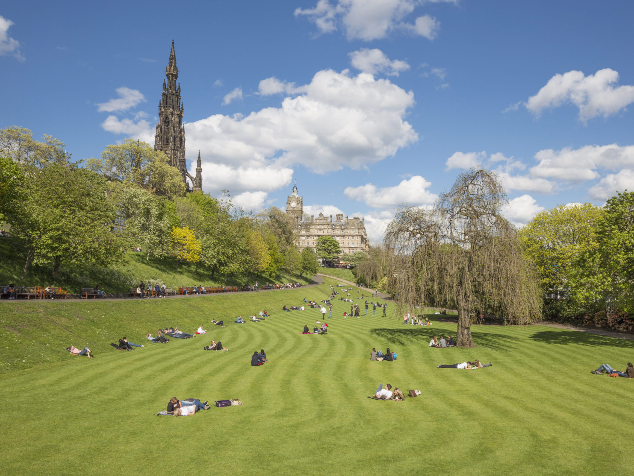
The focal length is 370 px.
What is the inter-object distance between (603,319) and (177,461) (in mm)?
45631

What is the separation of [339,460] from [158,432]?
6.30 meters

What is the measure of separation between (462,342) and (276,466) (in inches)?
796

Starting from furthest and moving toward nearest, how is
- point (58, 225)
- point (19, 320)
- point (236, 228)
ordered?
point (236, 228) > point (58, 225) > point (19, 320)

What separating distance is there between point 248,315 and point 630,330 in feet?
136

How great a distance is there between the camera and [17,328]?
903 inches

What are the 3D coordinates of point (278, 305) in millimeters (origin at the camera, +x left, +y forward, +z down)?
(6051, 58664, 10703)

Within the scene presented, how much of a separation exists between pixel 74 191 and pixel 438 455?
3993 cm

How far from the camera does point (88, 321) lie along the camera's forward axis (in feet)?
91.8

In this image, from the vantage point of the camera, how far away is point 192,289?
51.5m

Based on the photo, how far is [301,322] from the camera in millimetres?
41352

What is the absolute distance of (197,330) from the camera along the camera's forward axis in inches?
1320

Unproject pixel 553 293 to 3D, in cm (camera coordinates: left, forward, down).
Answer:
(-3160, 4845, 741)

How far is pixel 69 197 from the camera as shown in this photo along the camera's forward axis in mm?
36504

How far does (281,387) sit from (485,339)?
20.5 meters

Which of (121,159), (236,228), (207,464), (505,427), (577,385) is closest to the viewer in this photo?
(207,464)

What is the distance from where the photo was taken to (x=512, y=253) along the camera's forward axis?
2421cm

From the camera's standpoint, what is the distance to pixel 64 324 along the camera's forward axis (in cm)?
2599

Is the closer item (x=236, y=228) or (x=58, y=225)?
(x=58, y=225)

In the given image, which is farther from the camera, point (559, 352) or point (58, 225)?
point (58, 225)

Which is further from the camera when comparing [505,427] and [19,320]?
[19,320]

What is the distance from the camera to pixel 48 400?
15011 millimetres

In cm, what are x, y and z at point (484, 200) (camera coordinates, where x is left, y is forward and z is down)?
(-1159, 2519, -256)
